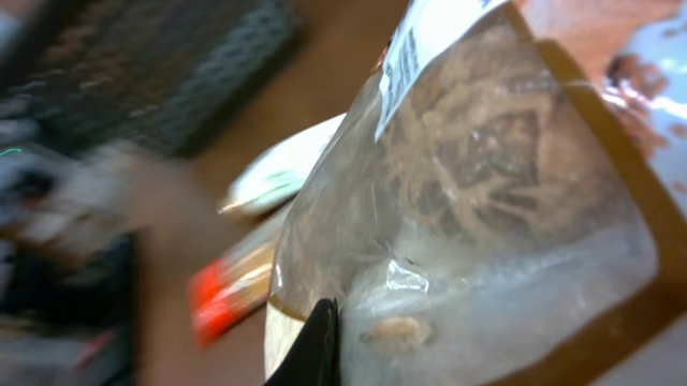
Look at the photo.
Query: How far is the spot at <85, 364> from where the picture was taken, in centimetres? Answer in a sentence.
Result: The depth is 46.0 centimetres.
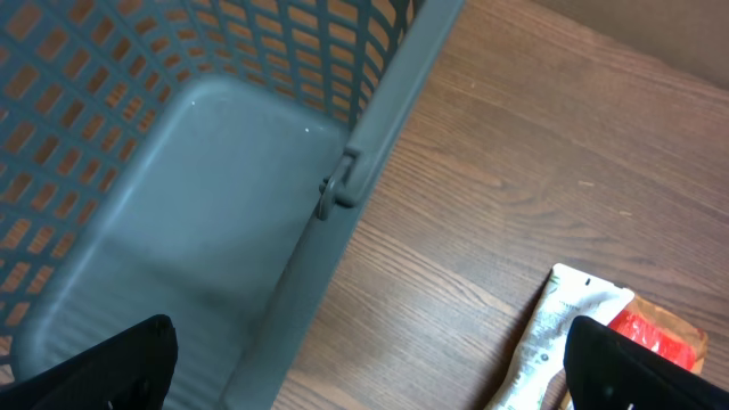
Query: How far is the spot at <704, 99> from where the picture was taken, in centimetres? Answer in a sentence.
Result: The depth is 46.3 centimetres.
